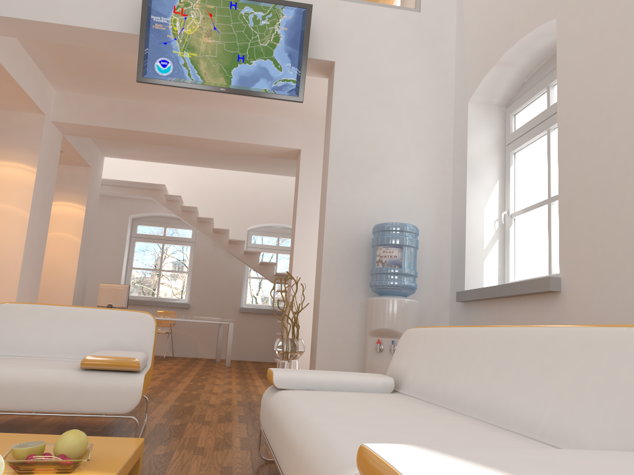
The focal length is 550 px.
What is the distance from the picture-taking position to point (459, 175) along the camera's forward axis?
472 cm

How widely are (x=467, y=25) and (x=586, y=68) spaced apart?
2.03 meters

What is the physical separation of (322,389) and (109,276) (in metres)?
9.04

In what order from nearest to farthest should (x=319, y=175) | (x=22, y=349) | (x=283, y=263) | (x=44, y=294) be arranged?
(x=22, y=349)
(x=319, y=175)
(x=44, y=294)
(x=283, y=263)

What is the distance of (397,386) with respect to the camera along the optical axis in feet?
7.99

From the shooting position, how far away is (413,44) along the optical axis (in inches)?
198

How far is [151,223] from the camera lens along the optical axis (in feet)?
36.2

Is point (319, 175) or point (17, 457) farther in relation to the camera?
point (319, 175)

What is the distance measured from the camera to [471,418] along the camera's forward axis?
1.68 metres

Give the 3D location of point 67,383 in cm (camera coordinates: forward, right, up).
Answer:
(250, -113, -67)

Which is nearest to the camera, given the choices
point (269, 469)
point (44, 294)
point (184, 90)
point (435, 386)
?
point (435, 386)

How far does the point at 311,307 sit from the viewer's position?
6956mm

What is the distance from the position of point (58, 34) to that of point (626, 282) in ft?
15.4

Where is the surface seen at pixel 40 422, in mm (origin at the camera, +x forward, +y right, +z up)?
(3090, -1556, -1043)

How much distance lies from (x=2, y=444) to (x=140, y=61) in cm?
342

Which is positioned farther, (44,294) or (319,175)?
(44,294)

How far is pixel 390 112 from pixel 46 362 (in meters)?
3.40

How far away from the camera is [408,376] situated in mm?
2365

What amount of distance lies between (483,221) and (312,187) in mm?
3088

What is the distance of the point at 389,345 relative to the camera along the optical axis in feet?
13.6

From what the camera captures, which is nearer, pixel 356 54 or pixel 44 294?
pixel 356 54

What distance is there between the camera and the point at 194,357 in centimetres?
1042

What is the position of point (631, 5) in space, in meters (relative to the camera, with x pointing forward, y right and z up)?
(2.72, 1.56, 1.15)
